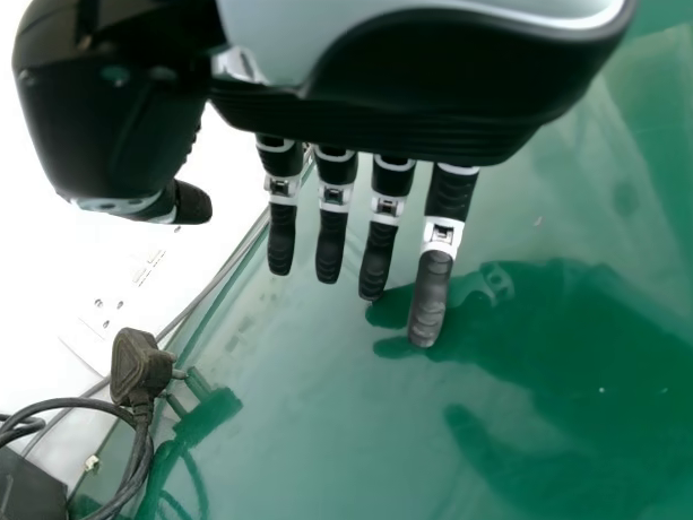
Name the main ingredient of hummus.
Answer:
Chickpeas
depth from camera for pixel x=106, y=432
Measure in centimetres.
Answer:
about 25.2 cm
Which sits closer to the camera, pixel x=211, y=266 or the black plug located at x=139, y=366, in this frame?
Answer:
the black plug located at x=139, y=366
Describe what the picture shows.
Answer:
A black and white robotic hand reaches over a shiny green surface, with a dark plug and its cable lying near the left edge.
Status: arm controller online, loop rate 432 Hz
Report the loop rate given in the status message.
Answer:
The loop rate is 432 Hz.
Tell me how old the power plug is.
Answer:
Can't tell from the photo.
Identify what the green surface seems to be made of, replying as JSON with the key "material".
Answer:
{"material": "glass"}
